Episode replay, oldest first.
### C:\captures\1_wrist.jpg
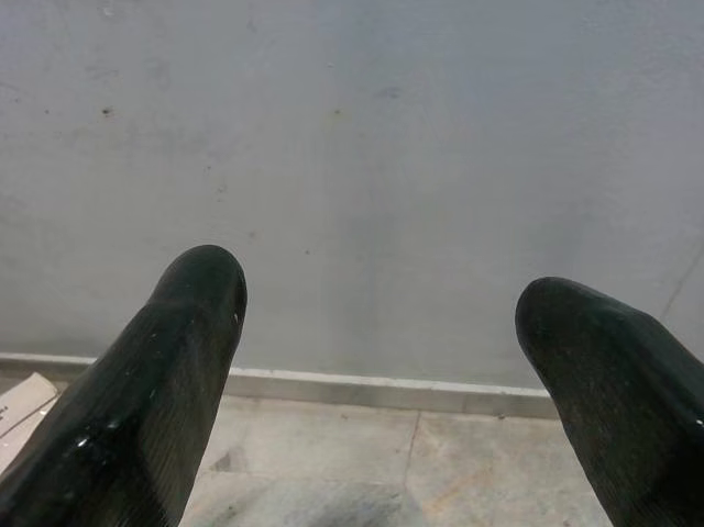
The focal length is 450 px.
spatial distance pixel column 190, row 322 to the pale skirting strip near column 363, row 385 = 87.5 centimetres
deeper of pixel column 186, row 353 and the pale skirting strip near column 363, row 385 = the pale skirting strip near column 363, row 385
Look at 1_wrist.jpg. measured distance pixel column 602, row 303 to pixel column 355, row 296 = 70.8 centimetres
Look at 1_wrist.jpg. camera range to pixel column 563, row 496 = 81.5 centimetres
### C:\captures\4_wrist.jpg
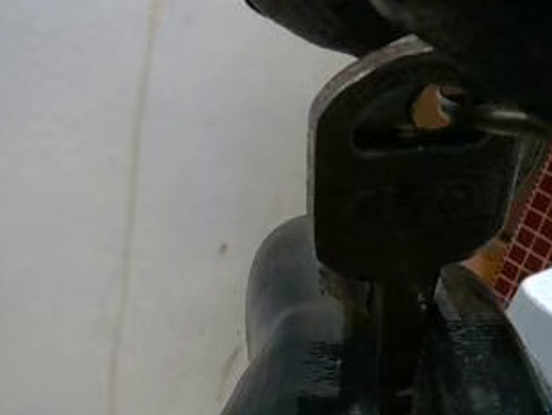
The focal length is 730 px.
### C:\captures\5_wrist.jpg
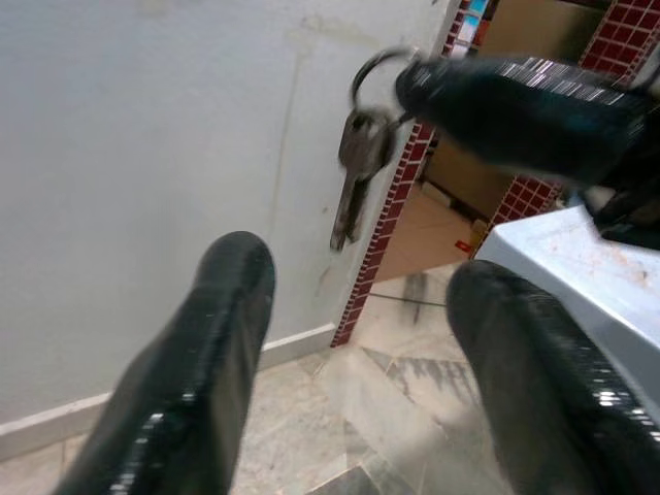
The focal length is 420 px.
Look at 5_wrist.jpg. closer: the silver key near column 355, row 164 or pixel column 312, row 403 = the silver key near column 355, row 164
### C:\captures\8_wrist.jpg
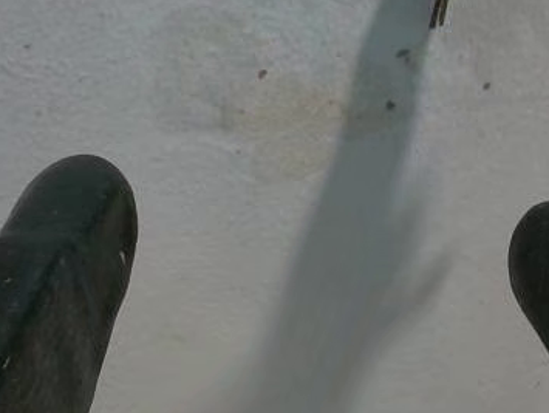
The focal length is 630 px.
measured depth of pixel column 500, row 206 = 34.9 centimetres
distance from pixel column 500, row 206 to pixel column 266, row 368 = 16.3 centimetres
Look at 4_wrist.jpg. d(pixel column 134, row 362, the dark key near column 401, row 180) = 81.7 centimetres
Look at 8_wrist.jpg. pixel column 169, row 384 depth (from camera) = 35.5 centimetres
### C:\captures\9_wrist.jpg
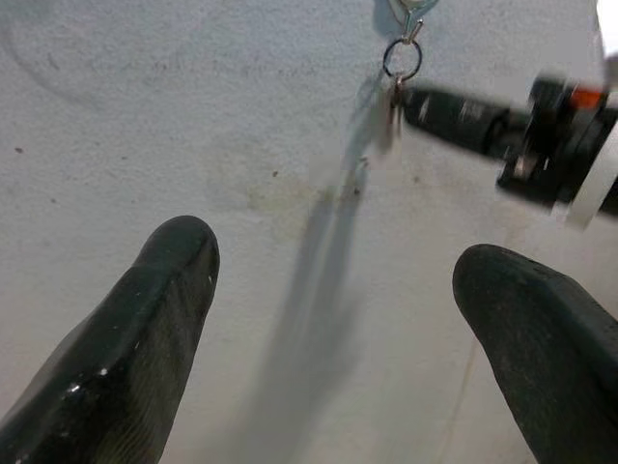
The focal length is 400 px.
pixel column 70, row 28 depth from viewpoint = 20.3 centimetres
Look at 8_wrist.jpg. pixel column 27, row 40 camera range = 24.5 centimetres
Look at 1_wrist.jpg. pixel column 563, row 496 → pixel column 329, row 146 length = 75.4 centimetres
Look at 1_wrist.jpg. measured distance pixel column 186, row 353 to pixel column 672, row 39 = 63.1 centimetres
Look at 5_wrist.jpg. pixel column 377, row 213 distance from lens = 98.6 centimetres
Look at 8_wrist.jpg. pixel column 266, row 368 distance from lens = 36.8 centimetres
